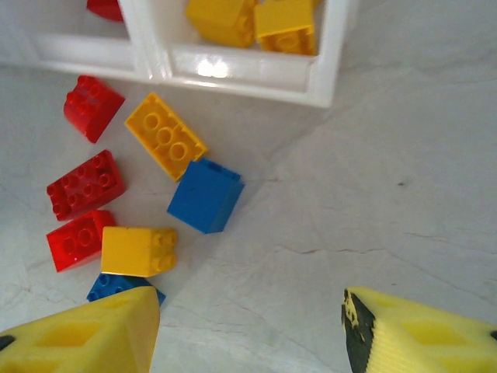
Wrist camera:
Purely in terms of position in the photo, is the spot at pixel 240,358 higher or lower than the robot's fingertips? Lower.
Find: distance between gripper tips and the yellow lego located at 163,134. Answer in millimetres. 159
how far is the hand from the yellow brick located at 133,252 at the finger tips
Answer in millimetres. 135
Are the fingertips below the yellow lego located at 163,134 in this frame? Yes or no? Yes.
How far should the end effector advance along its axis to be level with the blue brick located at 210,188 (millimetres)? 106
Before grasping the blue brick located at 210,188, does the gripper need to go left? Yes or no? Yes.
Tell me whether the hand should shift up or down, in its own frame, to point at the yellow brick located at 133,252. down
